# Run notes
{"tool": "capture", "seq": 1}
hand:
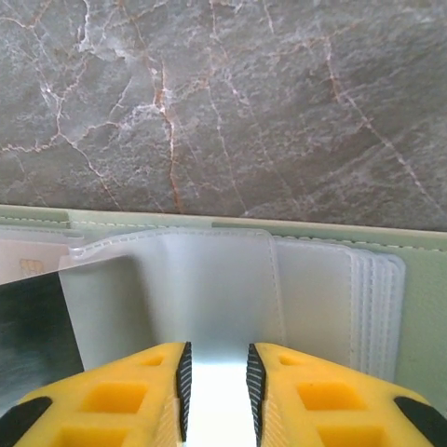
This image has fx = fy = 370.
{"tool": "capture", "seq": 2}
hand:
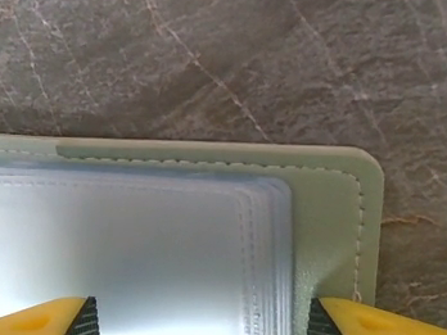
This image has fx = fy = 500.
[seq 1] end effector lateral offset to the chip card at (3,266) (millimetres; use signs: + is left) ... +71
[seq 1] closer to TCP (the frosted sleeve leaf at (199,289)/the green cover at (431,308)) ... frosted sleeve leaf
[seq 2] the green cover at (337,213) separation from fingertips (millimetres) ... 32
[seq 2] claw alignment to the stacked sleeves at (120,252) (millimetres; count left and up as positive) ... [+16, +8]
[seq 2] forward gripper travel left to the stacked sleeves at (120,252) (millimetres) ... 9
